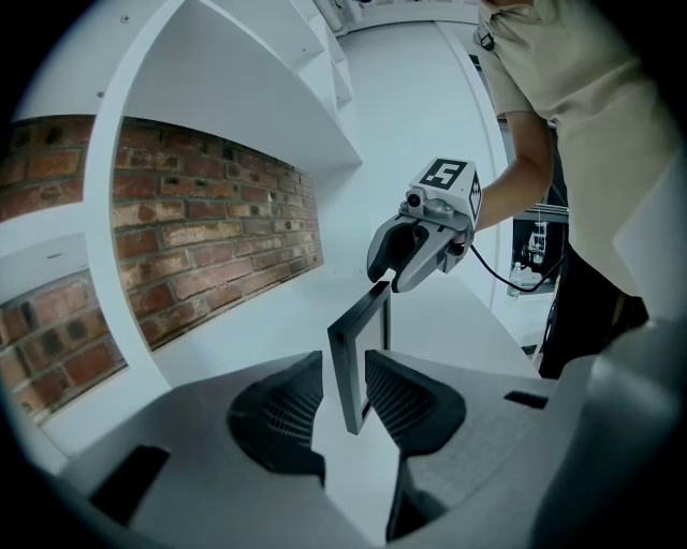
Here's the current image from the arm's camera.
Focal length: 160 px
**Question:** How far is the surface at column 423, row 337 from where the picture was taken? Answer in inches.
**Answer:** 12 inches.

**Question:** I'd like the distance from the camera to the surface at column 275, row 195. Answer in inches.
**Answer:** 22 inches.

**Question:** What depth would a depth sensor at the camera report for the surface at column 204, row 250? Answer in inches.
**Answer:** 13 inches.

**Question:** I want to know how far the surface at column 473, row 365 is from the camera. Answer in inches.
**Answer:** 8 inches.

